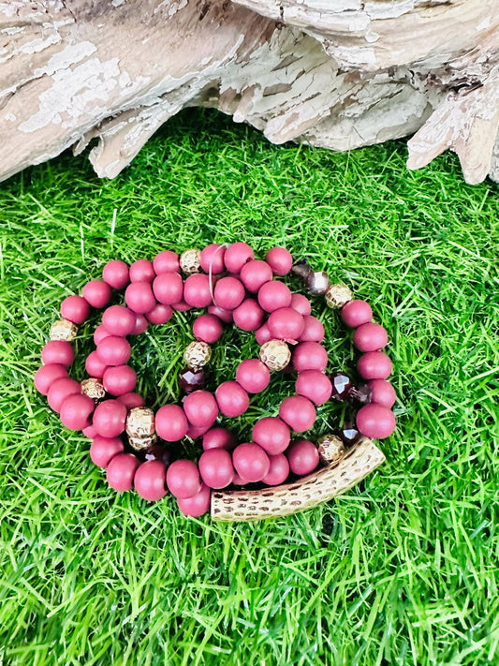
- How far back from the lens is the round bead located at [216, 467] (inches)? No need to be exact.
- 6 inches
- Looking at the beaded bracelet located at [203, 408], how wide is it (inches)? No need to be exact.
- 3 inches
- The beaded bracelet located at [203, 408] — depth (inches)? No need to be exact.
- 6 inches
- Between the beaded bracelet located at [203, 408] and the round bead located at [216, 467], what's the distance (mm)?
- 14 millimeters
